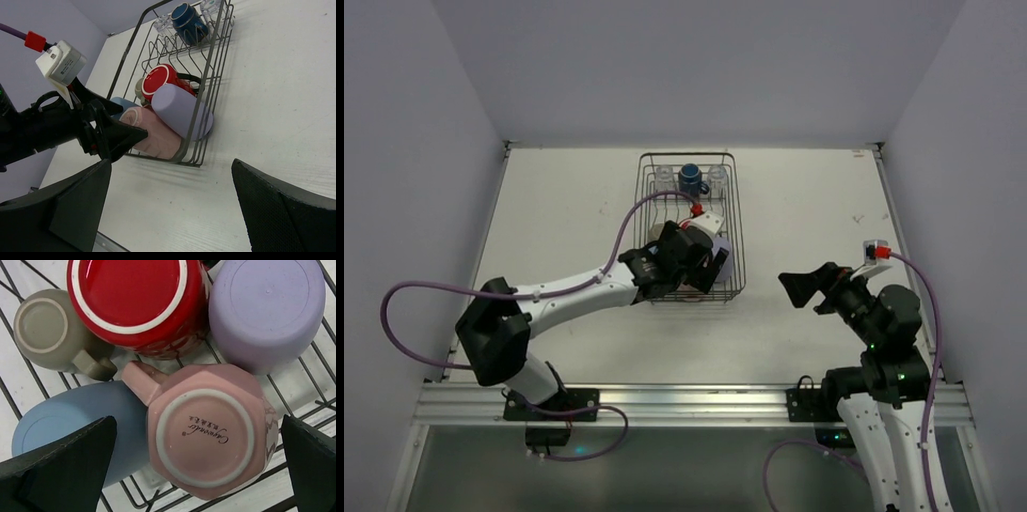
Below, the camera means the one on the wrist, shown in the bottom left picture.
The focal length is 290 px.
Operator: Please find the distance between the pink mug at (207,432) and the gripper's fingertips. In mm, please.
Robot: 15 millimetres
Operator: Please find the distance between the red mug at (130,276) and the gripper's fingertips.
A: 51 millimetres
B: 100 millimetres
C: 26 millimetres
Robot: B: 100 millimetres
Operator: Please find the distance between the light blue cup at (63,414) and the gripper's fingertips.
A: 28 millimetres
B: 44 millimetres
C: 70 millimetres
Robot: C: 70 millimetres
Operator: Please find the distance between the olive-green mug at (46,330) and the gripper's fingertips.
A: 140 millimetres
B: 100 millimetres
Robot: A: 140 millimetres
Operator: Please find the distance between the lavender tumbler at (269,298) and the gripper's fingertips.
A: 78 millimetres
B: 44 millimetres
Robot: A: 78 millimetres
